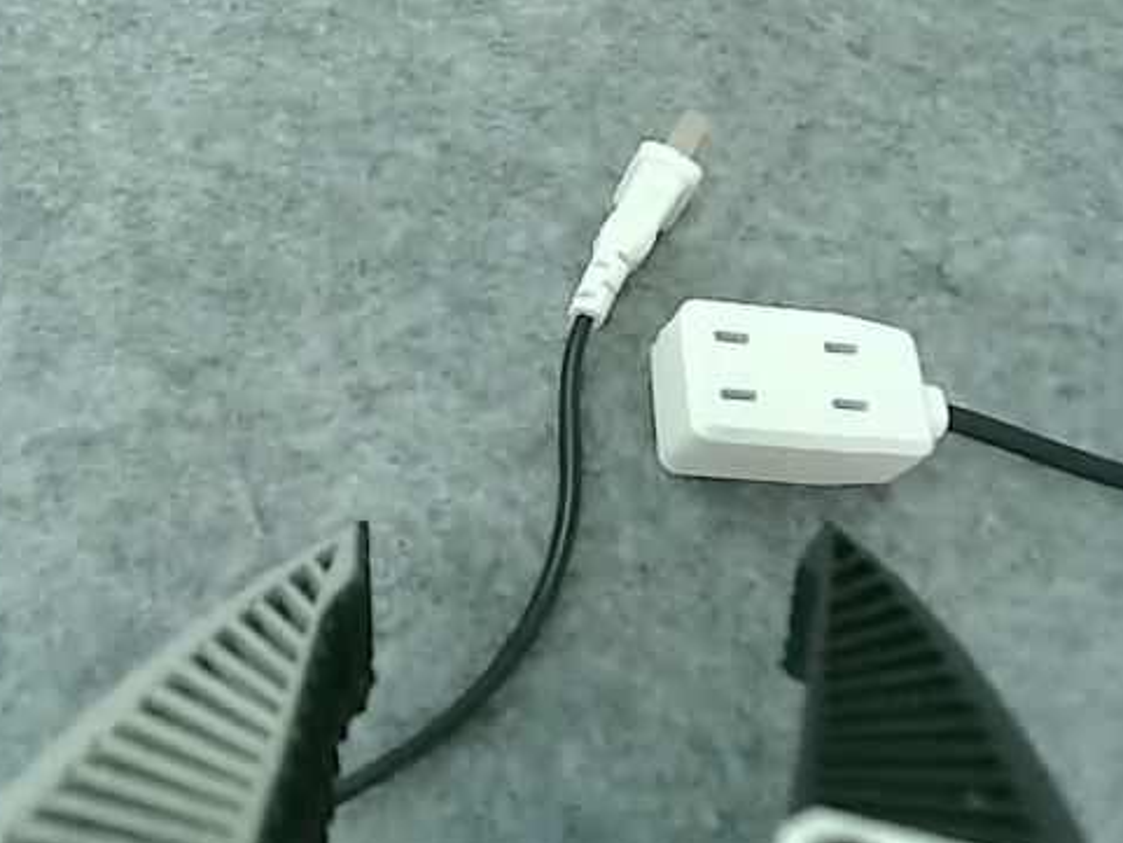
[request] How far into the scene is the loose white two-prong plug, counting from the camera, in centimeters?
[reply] roughly 20.9cm
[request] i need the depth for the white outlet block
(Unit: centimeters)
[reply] roughly 18.6cm
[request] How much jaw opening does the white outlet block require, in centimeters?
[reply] roughly 3.1cm
